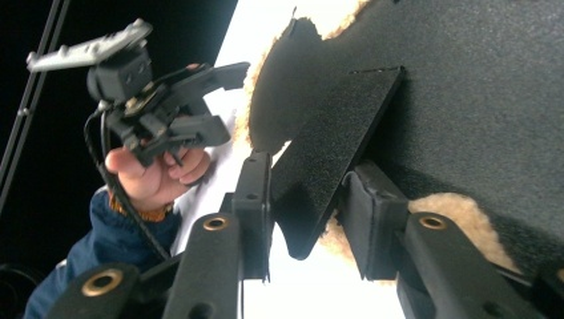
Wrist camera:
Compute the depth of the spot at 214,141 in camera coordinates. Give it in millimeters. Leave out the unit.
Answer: 236
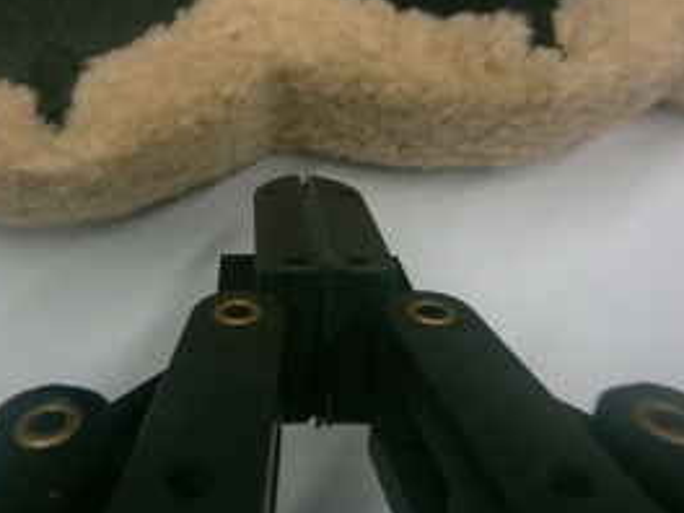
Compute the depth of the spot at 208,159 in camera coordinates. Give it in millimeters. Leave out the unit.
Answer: 122
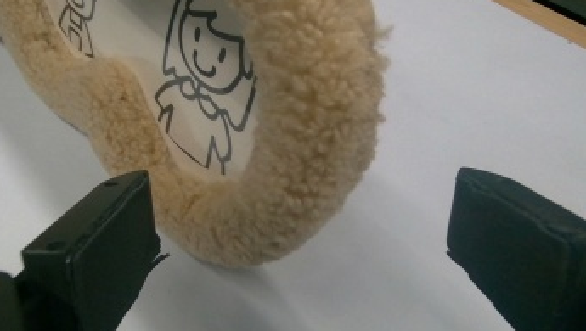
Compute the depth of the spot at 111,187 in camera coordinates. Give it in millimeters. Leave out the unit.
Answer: 82
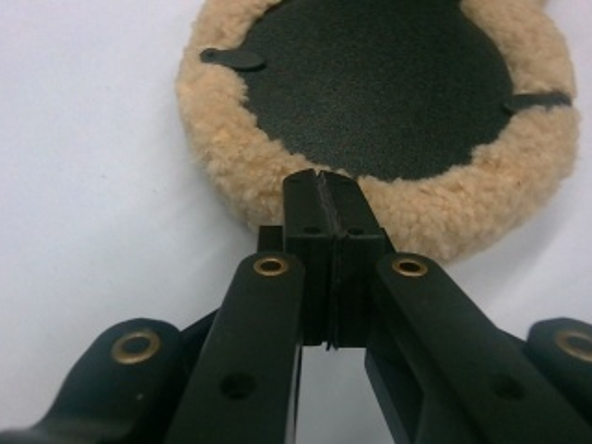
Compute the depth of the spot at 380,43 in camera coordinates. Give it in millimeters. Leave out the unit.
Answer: 139
